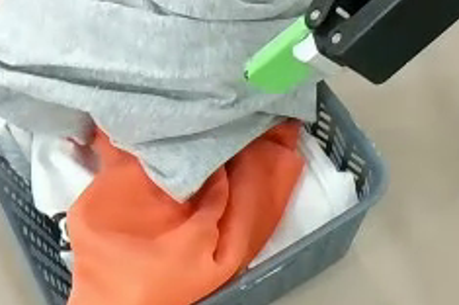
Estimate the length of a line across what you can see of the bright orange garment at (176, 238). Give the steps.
Real size: about 12.6 cm
Opposite edges: (70, 245), (273, 233)
Size in pixels = sqrt((273 - 70)^2 + (245 - 233)^2) = 203 px
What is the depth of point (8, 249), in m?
0.573
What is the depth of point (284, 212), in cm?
44.2
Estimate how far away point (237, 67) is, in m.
0.364
